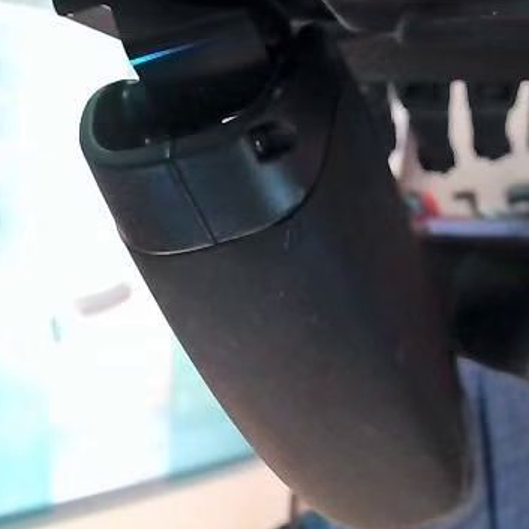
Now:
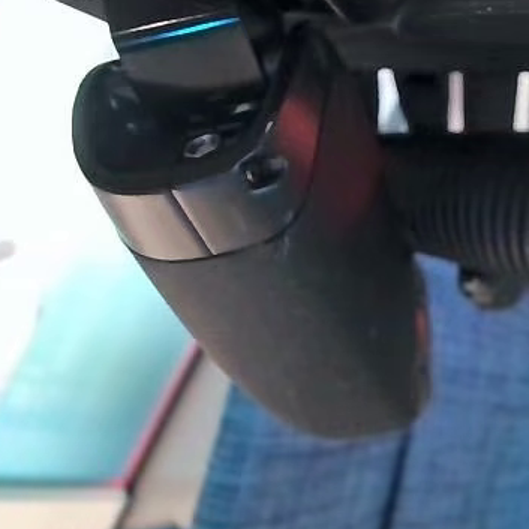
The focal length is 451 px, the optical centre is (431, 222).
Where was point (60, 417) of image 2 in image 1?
[218, 412]
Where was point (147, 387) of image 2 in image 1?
hidden
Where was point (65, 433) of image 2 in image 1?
[227, 423]
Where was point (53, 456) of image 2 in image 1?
[225, 442]
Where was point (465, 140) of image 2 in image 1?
moved
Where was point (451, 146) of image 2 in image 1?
moved
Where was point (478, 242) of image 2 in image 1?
moved
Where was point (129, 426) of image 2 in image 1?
hidden
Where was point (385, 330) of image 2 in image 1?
on the gripper
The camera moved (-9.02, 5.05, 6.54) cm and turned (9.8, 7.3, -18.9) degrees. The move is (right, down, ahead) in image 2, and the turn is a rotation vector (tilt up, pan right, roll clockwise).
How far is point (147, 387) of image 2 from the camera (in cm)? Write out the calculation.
Same point in image 1: hidden, so can't triangulate
Depth ≈ 148.0 cm
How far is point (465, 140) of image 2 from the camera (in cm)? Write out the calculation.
Same point in image 1: it moved, so can't triangulate
Depth ≈ 7.9 cm
